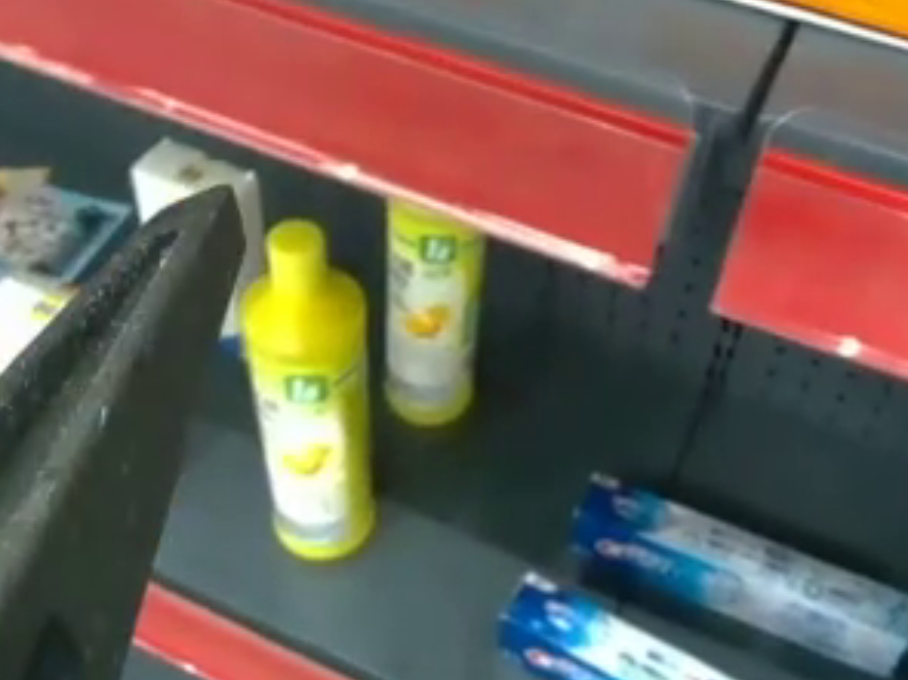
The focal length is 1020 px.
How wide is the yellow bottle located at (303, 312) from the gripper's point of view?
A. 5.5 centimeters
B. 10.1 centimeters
A
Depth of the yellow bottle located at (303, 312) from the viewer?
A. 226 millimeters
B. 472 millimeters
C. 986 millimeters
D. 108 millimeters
B
